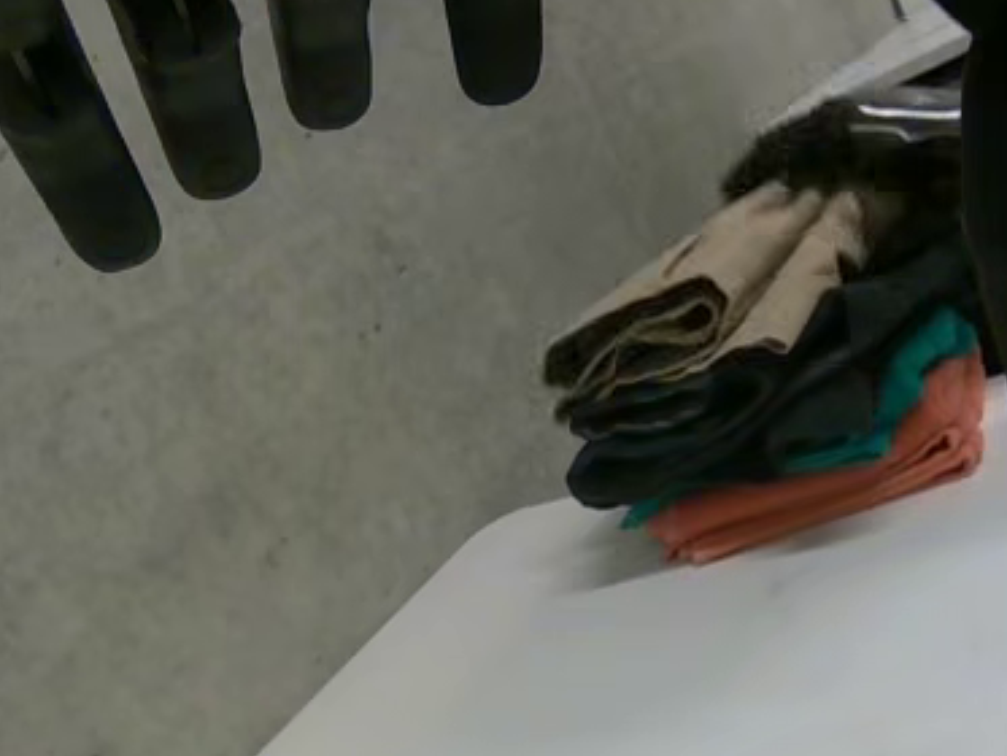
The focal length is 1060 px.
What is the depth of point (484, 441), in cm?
104.3
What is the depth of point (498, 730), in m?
0.62
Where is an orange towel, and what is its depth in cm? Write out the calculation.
Location: (940, 438)
Endpoints: (685, 561), (983, 404)
Size in the image = √((983 - 685)² + (561 - 404)²) = 337 px
True size ≈ 20.1 cm
Depth = focal length · true size / size in the image = 1060 · 20.1 / 337 = 63.2 cm
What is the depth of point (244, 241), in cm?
86.2
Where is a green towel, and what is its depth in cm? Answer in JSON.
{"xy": [946, 333], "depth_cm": 61.9}
